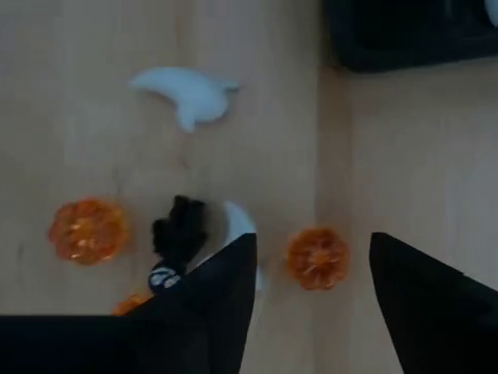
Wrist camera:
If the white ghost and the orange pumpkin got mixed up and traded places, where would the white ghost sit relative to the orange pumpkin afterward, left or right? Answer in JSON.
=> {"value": "right"}
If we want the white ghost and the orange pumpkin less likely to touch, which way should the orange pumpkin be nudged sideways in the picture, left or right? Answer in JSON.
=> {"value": "right"}
